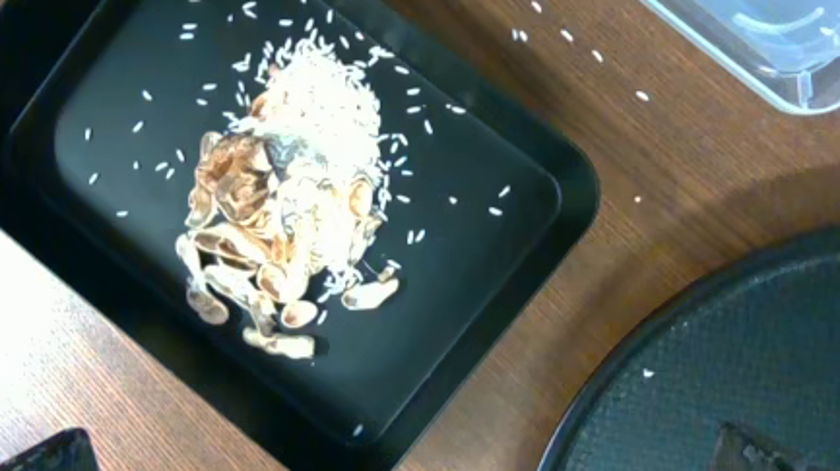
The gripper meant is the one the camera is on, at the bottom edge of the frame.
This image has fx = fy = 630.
<question>Give the distance from the end effector fingertips to the shallow black rectangular tray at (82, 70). No need to be exact.</question>
<answer>Something like 12 inches.</answer>
